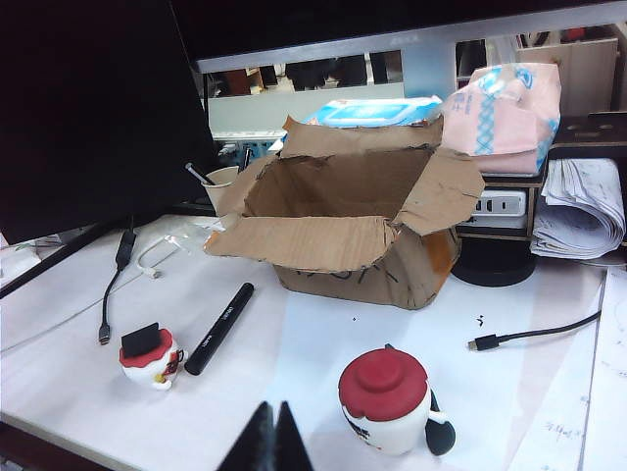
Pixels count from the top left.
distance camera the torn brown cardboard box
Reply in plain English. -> I'd estimate 0.386 meters.
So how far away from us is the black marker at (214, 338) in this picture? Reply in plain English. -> Maybe 0.482 meters.
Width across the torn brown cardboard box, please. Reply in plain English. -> 0.198 meters or so.
